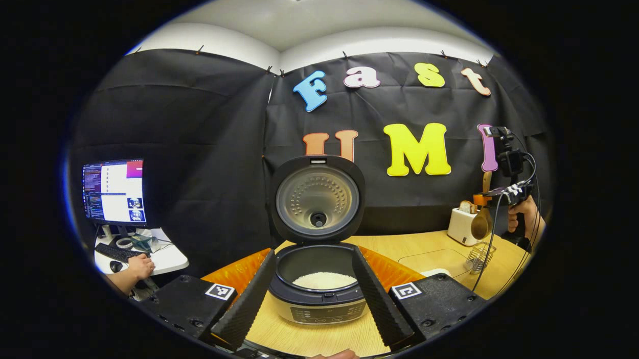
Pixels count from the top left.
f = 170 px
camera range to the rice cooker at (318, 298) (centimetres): 18.1
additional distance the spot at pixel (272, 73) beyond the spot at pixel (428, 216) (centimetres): 32.4
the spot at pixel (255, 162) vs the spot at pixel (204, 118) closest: spot at pixel (204, 118)
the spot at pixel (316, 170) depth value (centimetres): 34.8
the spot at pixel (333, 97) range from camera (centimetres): 87.9
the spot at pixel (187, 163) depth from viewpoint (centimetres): 63.0
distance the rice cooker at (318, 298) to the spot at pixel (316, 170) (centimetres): 27.9
